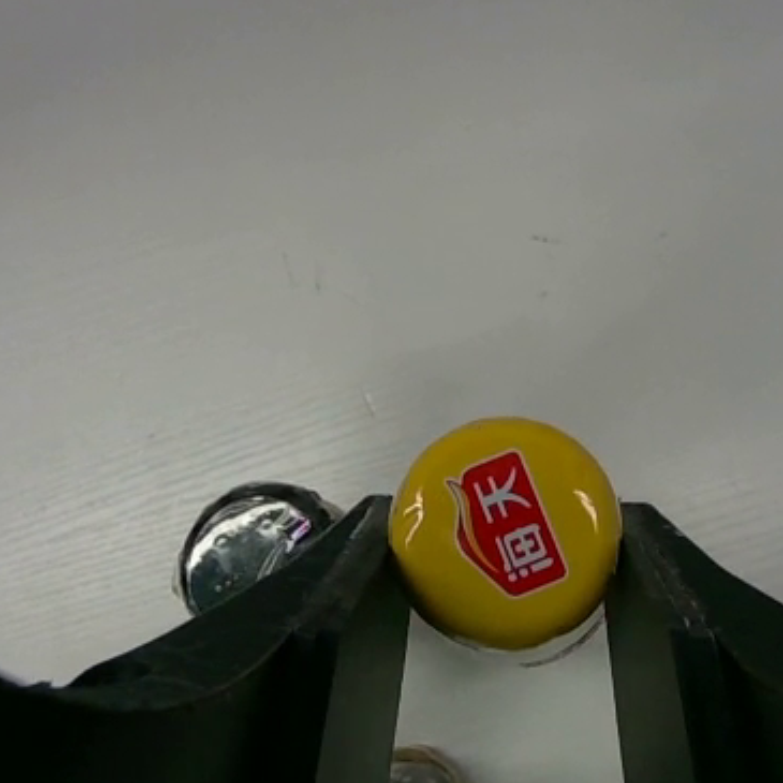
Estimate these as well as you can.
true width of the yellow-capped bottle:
32 mm
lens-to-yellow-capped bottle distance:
116 mm
